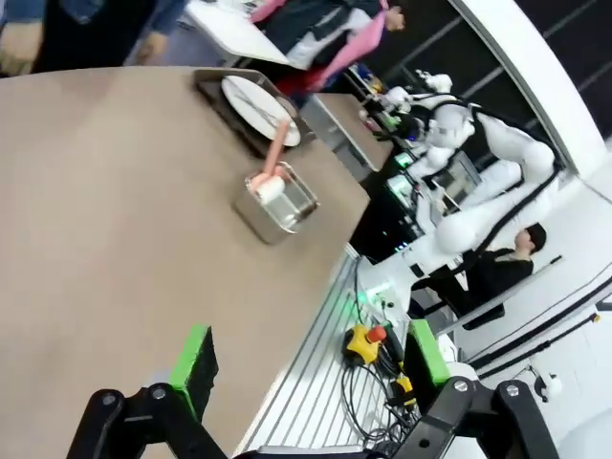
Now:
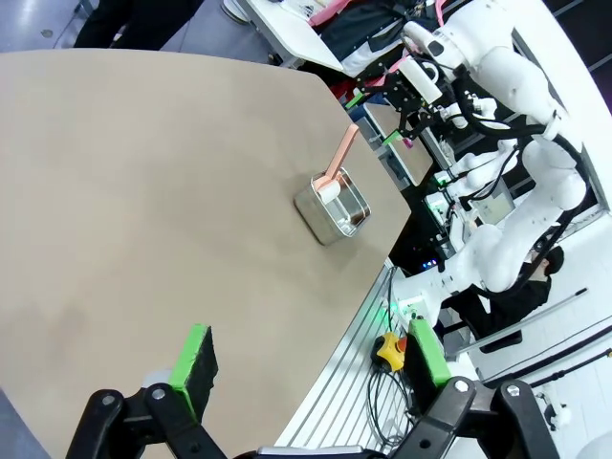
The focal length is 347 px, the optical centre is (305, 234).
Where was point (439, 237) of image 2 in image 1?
[408, 219]
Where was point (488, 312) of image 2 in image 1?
[466, 289]
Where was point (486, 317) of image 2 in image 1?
[465, 295]
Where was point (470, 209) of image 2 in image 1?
[436, 188]
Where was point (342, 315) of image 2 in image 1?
[296, 314]
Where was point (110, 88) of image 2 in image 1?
[34, 113]
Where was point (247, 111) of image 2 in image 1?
[180, 116]
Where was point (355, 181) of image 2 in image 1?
[303, 174]
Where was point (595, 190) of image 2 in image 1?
[561, 155]
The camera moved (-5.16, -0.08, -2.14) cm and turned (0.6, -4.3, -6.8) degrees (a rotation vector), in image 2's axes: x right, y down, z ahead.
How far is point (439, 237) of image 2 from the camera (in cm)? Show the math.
Match in image 1: (408, 219)
Lens distortion: too large to triangulate
Depth by eye ≈ 204.2 cm
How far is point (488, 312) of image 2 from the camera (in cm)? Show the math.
Match in image 1: (466, 289)
Lens distortion: too large to triangulate
Depth by eye ≈ 226.3 cm
